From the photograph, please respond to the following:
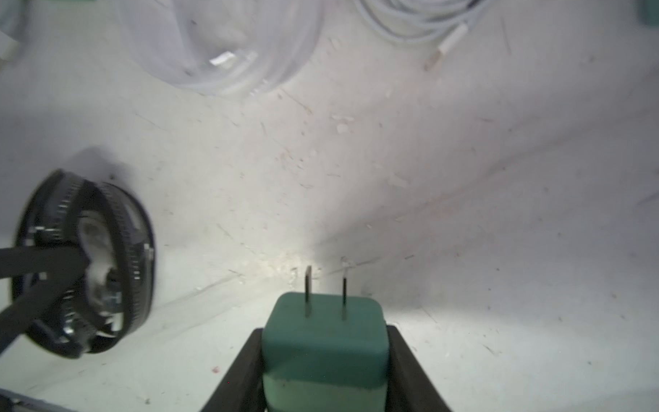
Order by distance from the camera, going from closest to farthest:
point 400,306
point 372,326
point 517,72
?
point 372,326 < point 517,72 < point 400,306

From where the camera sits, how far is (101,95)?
14.2cm

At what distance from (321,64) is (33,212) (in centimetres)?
16.2

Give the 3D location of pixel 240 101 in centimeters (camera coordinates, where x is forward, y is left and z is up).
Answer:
(12.6, 4.7, 5.2)

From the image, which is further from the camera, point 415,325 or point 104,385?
point 104,385

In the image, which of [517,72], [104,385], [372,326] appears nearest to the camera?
[372,326]

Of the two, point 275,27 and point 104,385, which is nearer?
point 275,27

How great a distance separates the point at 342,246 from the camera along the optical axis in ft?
0.426

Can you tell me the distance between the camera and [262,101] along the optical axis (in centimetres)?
12.4

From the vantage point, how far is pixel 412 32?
0.107 metres

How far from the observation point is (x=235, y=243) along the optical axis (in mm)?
142

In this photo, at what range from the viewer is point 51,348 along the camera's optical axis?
0.430ft

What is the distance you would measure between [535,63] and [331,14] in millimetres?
88

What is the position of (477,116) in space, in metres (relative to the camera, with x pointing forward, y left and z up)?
(0.108, -0.064, 0.036)

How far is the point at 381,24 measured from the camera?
108 millimetres

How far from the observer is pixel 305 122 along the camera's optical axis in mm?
122

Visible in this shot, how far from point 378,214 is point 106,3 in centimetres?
18.7

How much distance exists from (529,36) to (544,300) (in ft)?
0.349

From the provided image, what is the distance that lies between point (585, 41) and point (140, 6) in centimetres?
21.0

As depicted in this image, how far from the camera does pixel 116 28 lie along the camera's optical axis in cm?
13.3

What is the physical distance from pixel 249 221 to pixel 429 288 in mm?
101

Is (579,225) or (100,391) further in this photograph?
(100,391)

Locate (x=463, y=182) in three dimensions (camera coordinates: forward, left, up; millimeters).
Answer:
(113, -61, 10)
